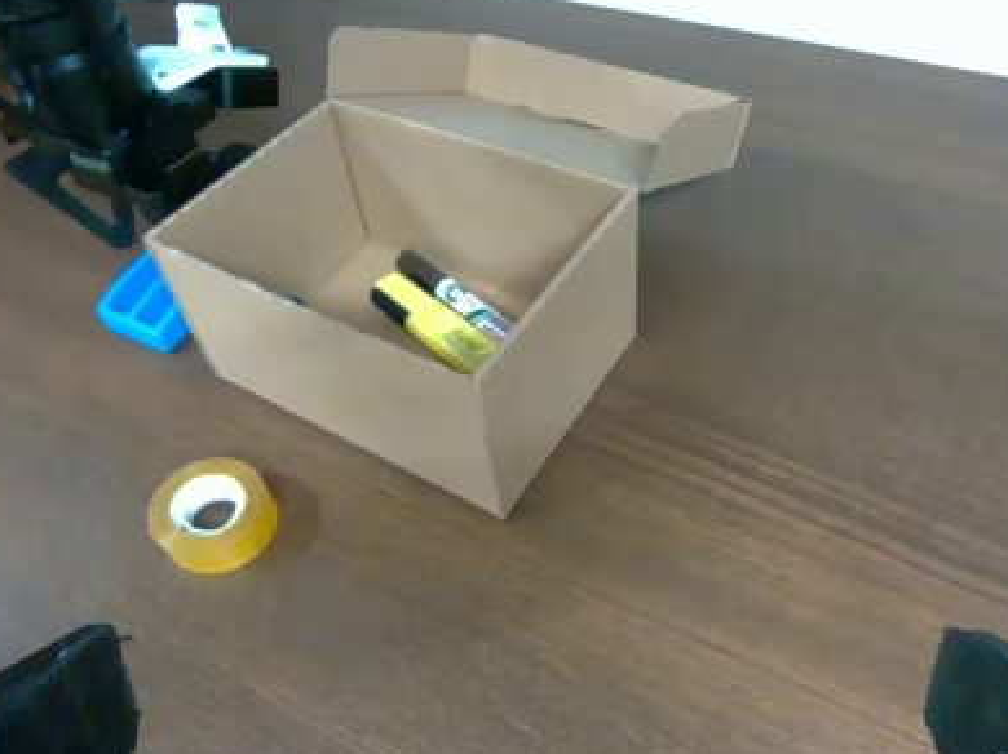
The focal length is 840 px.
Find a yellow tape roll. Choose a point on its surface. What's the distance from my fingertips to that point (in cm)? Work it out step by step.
Where the fingertips would meet: at (536, 668), depth: about 9.5 cm
Yellow tape roll: at (220, 478), depth: about 40.6 cm
Ahead = object depth - fingertip depth = 40.6 - 9.5 = 31.1 cm
Right of the fingertips: about -15.3 cm
Down from the fingertips: about 2.2 cm
Distance = sqrt(ahead^2 + right^2 + down^2) = sqrt(31.1^2 + (-15.3)^2 + 2.2^2) = 34.7 cm
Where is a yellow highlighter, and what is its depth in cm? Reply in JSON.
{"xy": [432, 324], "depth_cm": 46.3}
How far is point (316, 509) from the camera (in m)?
0.409
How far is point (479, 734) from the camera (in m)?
0.333
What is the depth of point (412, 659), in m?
0.356
